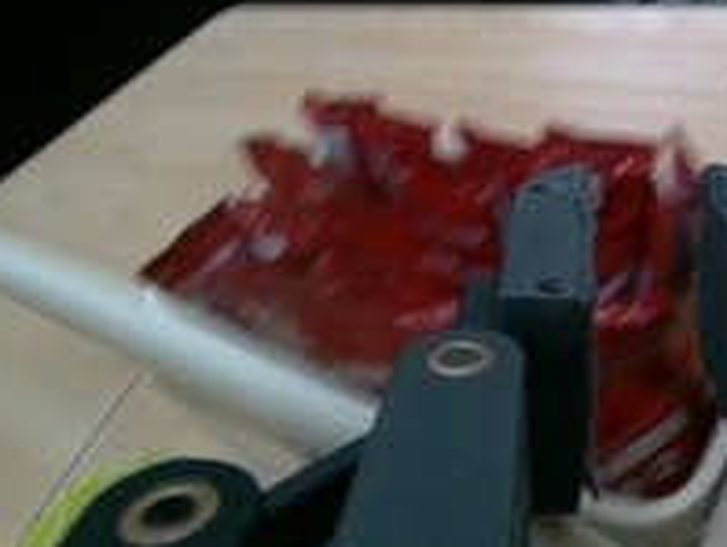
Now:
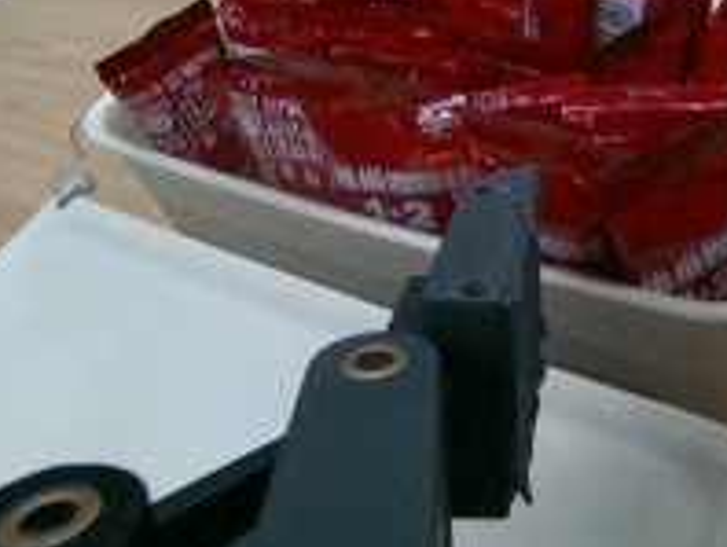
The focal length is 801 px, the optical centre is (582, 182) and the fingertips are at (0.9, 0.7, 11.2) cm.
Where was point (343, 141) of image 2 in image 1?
[334, 338]
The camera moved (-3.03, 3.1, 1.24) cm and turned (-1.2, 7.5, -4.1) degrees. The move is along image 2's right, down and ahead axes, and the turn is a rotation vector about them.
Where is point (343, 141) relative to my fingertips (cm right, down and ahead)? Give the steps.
In image 1: (334, 338)
Lens distortion: small
Without the rotation = (334, 338) rotated by (1.2, -7.5, 4.1) degrees = (204, 305)
Parallax in y = 305 - 141 = 164 px
Pixels from centre = 305 - 182 = 123 px
Depth = (focal length * move down - pixels from centre * move ahead) / parallax = (801 * 3.1 - 123 * 1.24) / 164 = (2483.1 - 152.52) / 164 = 2330.58 / 164 = 14.2 cm
Right of the camera = (x - centre x) * depth / focal length = (343 - 582) * 14.2 / 801 = -4.2 cm
Down from the camera = (y - centre y) * depth / focal length = (141 - 182) * 14.2 / 801 = -0.7 cm
From the fingertips = (right, down, depth) - fingertips = (-4.2, -0.7, 14.2) - (0.9, 0.7, 11.2) = (-5.1, -1.4, 3.0) cm
If I closed now, would that point be between the fingertips? no
